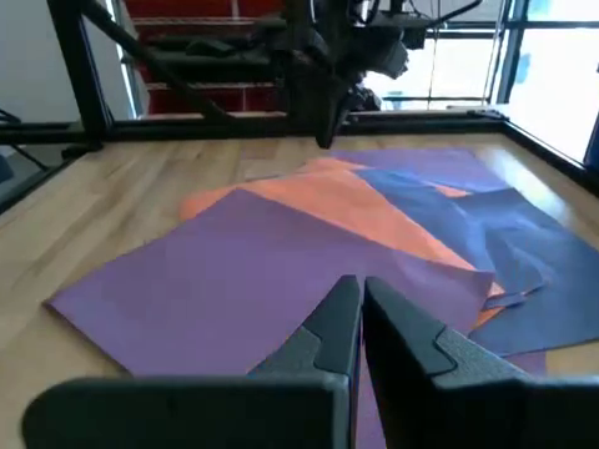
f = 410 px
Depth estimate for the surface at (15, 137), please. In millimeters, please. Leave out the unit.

734

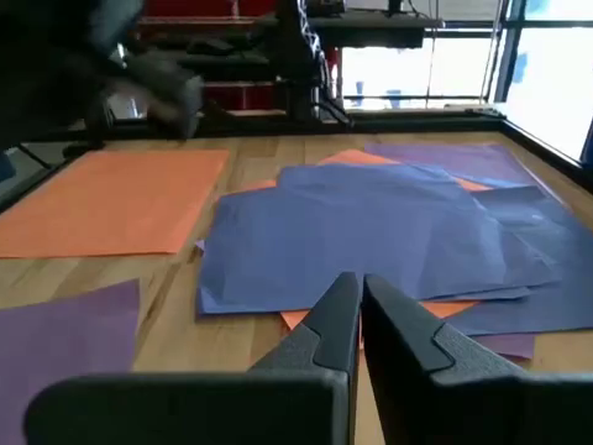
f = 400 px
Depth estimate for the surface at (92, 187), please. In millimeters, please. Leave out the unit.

557

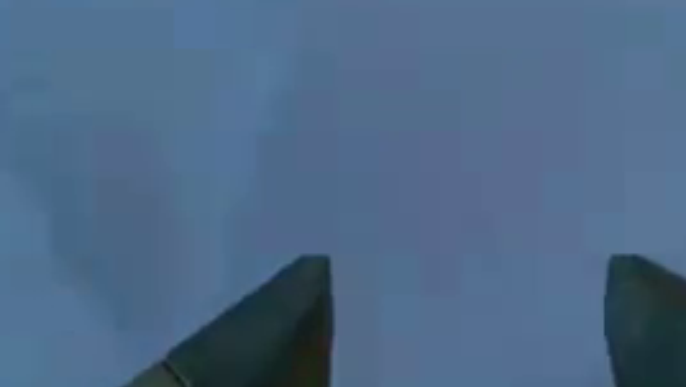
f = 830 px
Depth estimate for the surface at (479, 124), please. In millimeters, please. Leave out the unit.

172

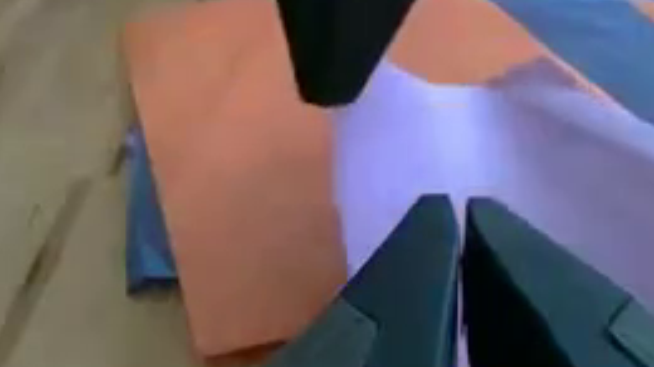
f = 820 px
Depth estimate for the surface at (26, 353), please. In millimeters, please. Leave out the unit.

304

